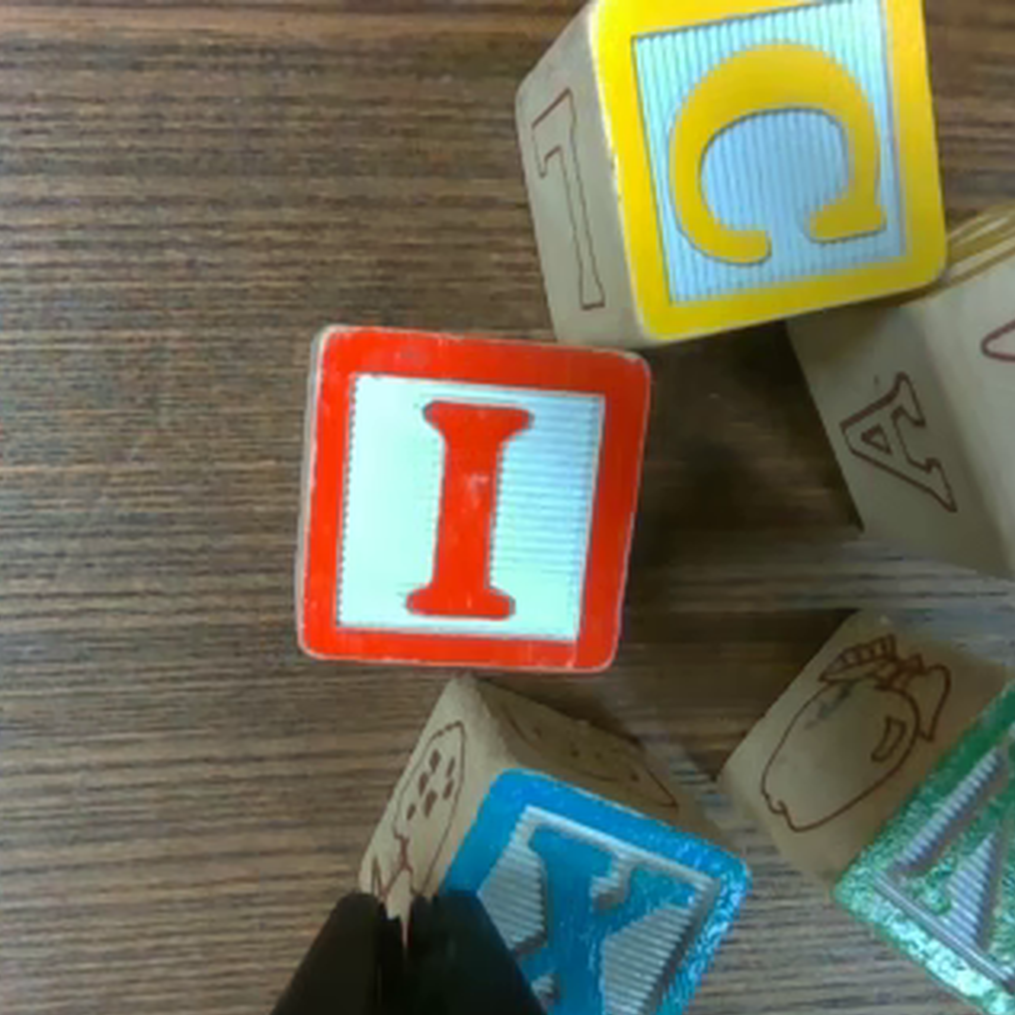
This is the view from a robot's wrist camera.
Query: In 'from the camera, the red-edged cube @ x=472, y=433 is on the ___ of the green-lettered cube @ x=1013, y=859', which option is correct, left or right?
Result: Left.
Query: To widen the gap between the green-lettered cube @ x=1013, y=859 and the red-edged cube @ x=472, y=433 by moving only the red-edged cube @ x=472, y=433, should it be shoved left or right in the image?
Result: Left.
Query: If the screen darkens row by row starting at the bottom, which of the red-edged cube @ x=472, y=433 or the green-lettered cube @ x=1013, y=859 goes dark first?
Result: The green-lettered cube.
Query: Which of the green-lettered cube @ x=1013, y=859 or the red-edged cube @ x=472, y=433 has the larger y coordinate if y increases upward in the image?
Result: The red-edged cube.
